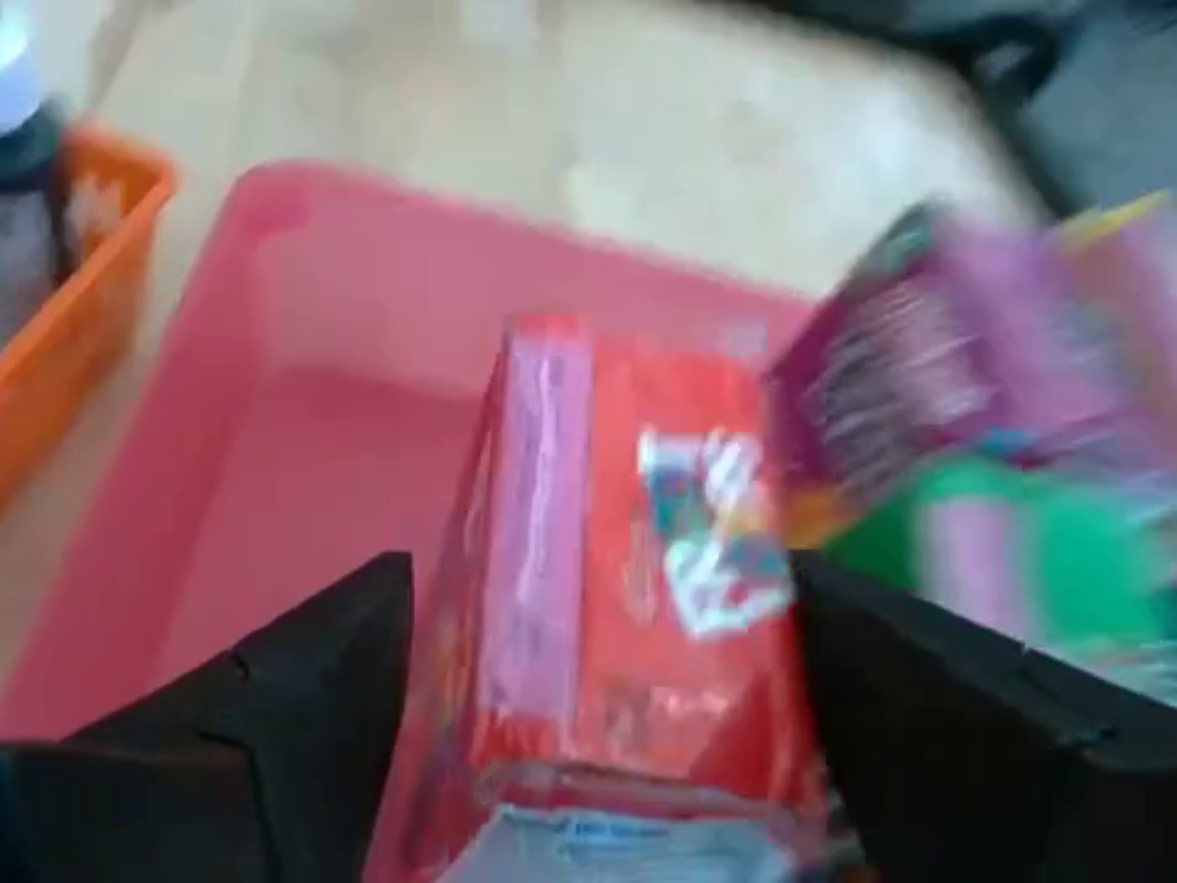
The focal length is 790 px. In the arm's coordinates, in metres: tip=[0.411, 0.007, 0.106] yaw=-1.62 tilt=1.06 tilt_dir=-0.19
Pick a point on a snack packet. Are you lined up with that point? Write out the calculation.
Snack packet: pixel (606, 756)
Where the gripper would land, going straight down: (595, 579)
Gap right in the picture ≈ -0.005 m
Gap up in the picture ≈ -0.027 m
Picture right, in the arm's axes = (cos(yaw), sin(yaw)) = (cos(-1.62), sin(-1.62)) = (-0.049, -0.999)
Picture up, in the arm's axes = (-sin(yaw), cos(yaw)) = (0.999, -0.049)
Move = gap right * picture right + gap up * picture up = -0.005 * (-0.049, -0.999) + (-0.027) * (0.999, -0.049) = (-0.027, 0.006) m
Goal = tip + move = (0.411, 0.007) + (-0.027, 0.006) = (0.384, 0.013) m
Length of the move = sqrt((-0.027)^2 + 0.006^2) = 0.028 m
Lined up (within 0.02 m)? 0.028 >= 0.02, so no
